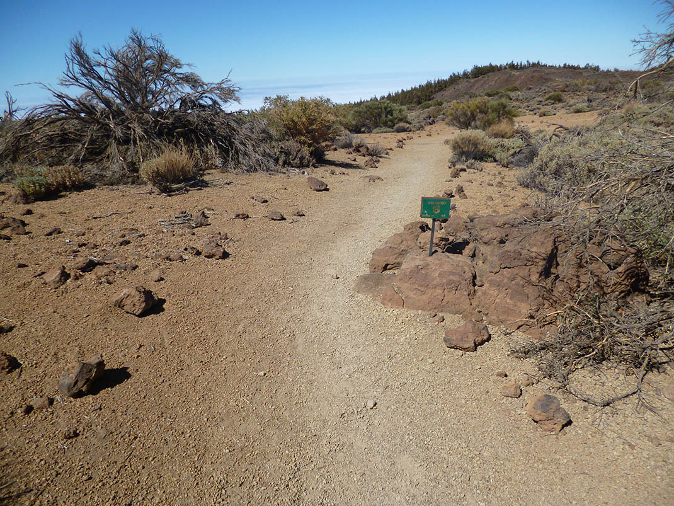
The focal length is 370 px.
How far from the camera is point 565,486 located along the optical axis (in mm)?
2494

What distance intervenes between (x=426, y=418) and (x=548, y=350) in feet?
4.82

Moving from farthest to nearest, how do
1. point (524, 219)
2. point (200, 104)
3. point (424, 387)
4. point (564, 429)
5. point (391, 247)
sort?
1. point (200, 104)
2. point (391, 247)
3. point (524, 219)
4. point (424, 387)
5. point (564, 429)

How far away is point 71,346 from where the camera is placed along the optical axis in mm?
3455

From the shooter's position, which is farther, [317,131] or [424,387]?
[317,131]

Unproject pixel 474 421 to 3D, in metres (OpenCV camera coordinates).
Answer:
(1.16, 1.43, 3.10)

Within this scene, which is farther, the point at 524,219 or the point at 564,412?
the point at 524,219

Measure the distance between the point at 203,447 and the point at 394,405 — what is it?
1633mm

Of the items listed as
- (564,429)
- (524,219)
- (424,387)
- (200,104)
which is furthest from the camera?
(200,104)

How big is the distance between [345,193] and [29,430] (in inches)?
332

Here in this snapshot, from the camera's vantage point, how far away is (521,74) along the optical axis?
147ft

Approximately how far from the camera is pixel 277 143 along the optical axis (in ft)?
39.9

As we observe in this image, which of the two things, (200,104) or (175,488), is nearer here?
(175,488)

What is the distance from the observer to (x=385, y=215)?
830cm

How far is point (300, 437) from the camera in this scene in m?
3.01

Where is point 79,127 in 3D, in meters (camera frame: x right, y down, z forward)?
(-6.78, -3.30, 9.63)

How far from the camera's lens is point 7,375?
301 centimetres

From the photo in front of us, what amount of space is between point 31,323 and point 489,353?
4.65m

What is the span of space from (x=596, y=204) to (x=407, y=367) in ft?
8.93

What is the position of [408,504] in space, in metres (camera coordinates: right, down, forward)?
(0.49, 1.73, 2.52)

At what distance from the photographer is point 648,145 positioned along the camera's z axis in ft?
11.5

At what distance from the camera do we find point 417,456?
2.85 m

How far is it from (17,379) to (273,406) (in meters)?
2.09
